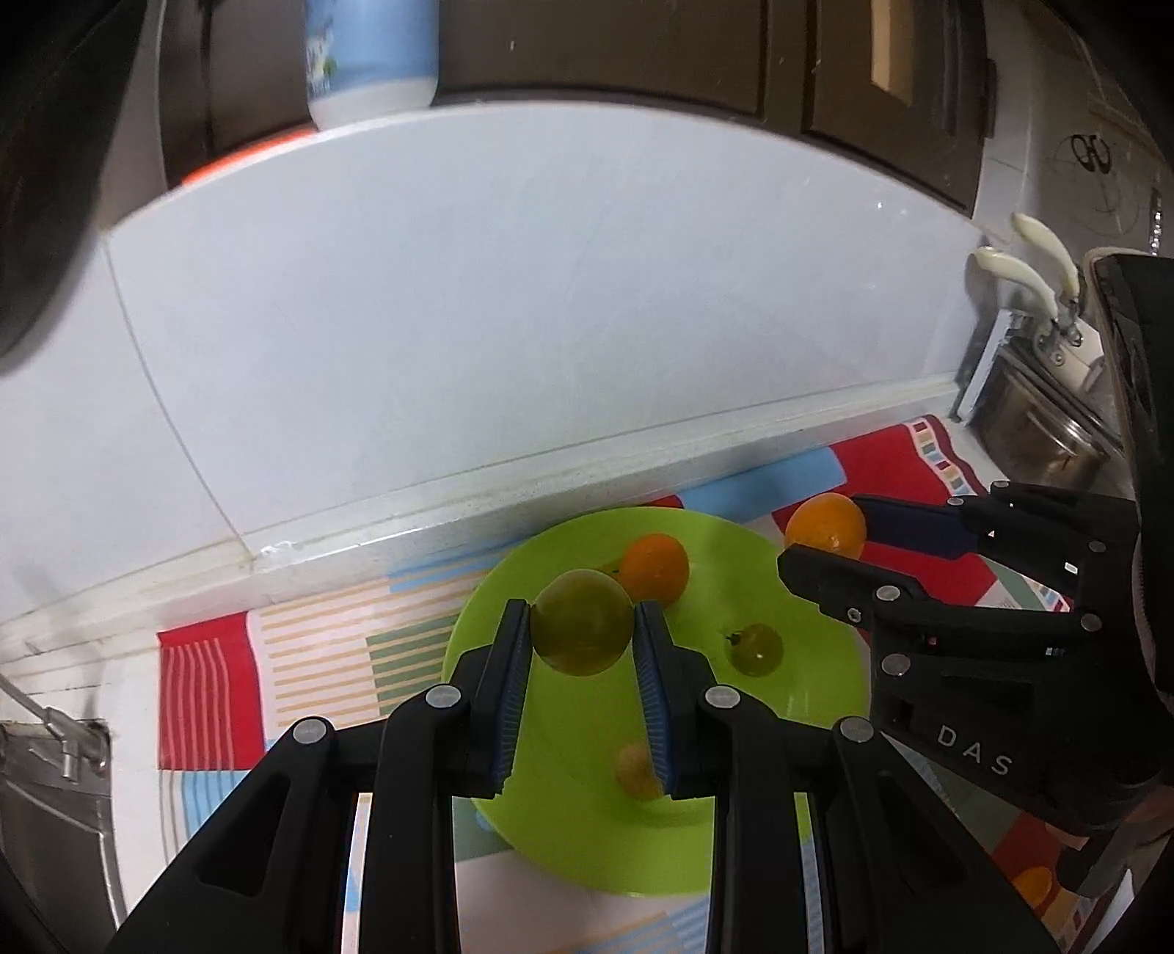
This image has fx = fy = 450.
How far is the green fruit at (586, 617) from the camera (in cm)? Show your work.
Physical span ≈ 2.7 cm
Opposite edges: (544, 660), (619, 585)
Span in the image = √((619 − 544)² + (660 − 585)²) = 106 px
Depth = focal length × physical span ÷ span in the image = 450 × 2.7 ÷ 106 = 11.5 cm
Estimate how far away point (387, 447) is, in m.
0.214
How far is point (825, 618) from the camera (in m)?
0.224
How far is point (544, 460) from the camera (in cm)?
26.0
